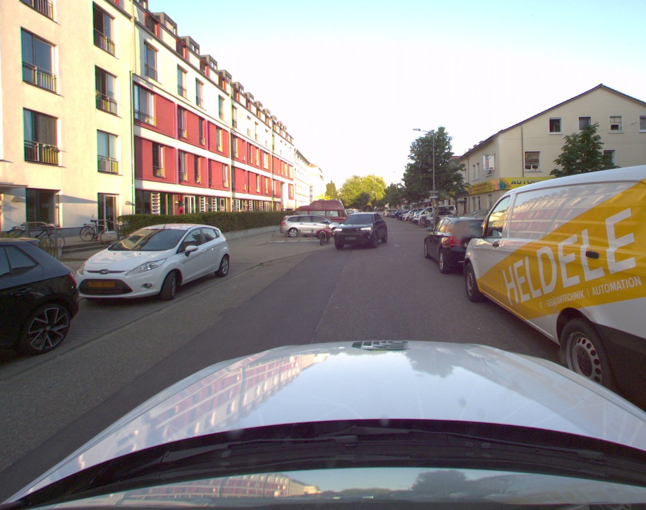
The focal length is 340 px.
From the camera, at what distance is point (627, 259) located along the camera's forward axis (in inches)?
78.3

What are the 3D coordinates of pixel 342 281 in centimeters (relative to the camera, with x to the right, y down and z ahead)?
(47, 57, 788)

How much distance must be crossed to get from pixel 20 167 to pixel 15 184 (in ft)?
2.51

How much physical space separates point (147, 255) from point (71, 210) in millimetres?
15318

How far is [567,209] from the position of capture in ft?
8.91

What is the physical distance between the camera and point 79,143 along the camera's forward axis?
64.4 feet

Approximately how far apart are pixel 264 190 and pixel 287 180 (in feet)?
43.3

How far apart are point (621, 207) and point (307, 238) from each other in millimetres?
19963

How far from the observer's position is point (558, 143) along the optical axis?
25865 mm

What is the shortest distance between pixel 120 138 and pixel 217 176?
1288cm

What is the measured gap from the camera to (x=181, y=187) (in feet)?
95.6

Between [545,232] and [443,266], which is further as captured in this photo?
[443,266]

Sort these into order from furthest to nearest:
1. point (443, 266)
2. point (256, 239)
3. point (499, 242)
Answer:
point (256, 239) → point (443, 266) → point (499, 242)

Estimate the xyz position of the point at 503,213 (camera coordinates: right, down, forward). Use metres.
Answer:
(2.36, -0.52, 4.16)

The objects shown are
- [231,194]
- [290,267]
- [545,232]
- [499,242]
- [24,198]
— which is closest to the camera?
[545,232]

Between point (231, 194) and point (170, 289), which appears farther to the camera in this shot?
point (231, 194)

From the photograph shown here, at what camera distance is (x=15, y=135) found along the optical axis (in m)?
16.6

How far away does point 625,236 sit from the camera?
2.04 meters

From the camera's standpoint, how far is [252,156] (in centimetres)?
4422

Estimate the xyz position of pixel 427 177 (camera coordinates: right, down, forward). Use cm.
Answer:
(977, -708, 3041)

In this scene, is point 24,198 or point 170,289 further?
point 24,198

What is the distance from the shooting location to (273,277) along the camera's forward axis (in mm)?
9369

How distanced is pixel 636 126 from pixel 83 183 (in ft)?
132
